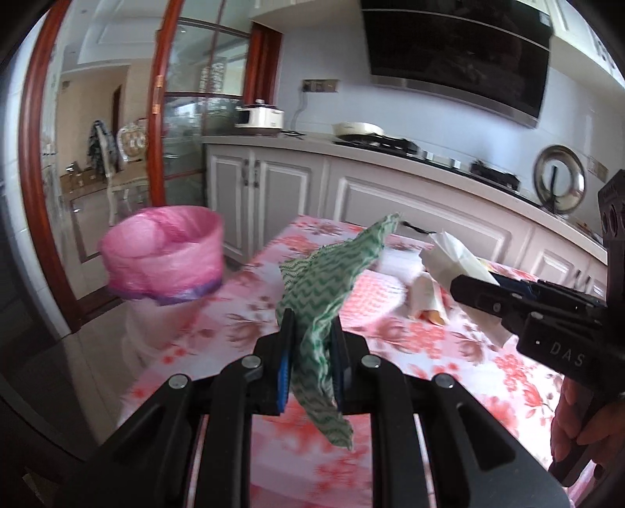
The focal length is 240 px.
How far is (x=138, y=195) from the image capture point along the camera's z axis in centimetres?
248.1

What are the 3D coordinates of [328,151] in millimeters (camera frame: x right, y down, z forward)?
(57, -362, 773)

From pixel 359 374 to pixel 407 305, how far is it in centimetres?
32.7

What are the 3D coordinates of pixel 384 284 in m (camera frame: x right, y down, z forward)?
(0.096, 0.035, 0.306)

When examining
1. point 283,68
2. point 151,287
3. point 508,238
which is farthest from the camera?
point 283,68

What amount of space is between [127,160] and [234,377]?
3.633 meters

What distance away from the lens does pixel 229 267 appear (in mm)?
1442

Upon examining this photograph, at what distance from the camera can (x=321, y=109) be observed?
1.285m

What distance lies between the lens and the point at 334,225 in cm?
63.6

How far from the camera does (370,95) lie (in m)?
1.100

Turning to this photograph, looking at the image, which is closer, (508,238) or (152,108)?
(508,238)

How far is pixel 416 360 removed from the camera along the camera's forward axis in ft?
0.880

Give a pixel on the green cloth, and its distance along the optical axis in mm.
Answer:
[332,273], 119 mm

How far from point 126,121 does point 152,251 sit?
4.636 m

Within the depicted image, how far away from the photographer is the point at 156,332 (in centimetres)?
34.0

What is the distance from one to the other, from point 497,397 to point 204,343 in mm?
388

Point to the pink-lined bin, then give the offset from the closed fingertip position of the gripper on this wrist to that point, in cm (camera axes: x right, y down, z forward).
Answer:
(164, 254), offset (-20.1, -3.9, 15.4)

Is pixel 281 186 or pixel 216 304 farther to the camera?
pixel 281 186

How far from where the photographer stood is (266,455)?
0.521ft
